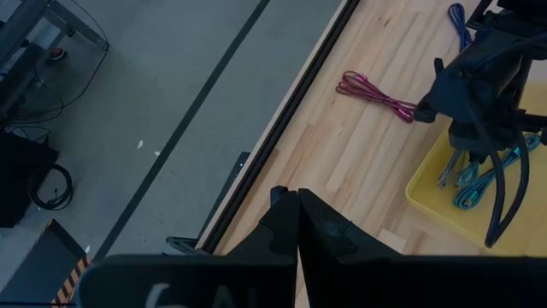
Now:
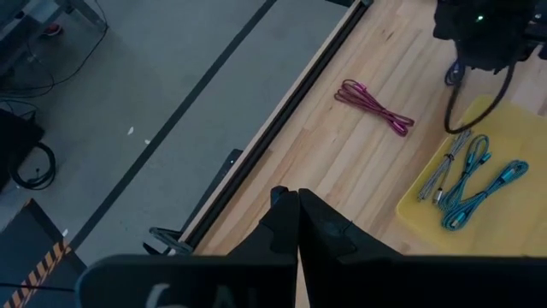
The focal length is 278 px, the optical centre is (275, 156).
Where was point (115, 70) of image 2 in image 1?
[120, 86]
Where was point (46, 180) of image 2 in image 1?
[65, 199]
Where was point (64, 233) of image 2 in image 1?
[87, 250]
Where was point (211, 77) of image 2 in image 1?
[213, 83]
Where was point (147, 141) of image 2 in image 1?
[157, 153]
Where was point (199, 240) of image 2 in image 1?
[215, 246]
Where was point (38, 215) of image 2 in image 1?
[61, 234]
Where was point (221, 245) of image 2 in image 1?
hidden
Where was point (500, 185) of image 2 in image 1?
[514, 159]
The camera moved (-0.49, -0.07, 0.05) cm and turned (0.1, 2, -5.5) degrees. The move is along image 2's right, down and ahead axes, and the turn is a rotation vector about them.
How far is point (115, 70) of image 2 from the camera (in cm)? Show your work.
Match in image 1: (120, 86)
Lens distortion: small
Without the rotation = (120, 86) rotated by (-0.1, -2, 5.5) degrees = (115, 70)
Disparity in x = 115 - 115 = 0 px, too small to triangulate
Depth ≈ 202.6 cm
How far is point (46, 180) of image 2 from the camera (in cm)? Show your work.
Match in image 1: (65, 199)
Lens distortion: small
Without the rotation = (65, 199) rotated by (-0.1, -2, 5.5) degrees = (46, 179)
Disparity in y = 179 - 180 = -1 px, too small to triangulate
Depth ≈ 177.9 cm
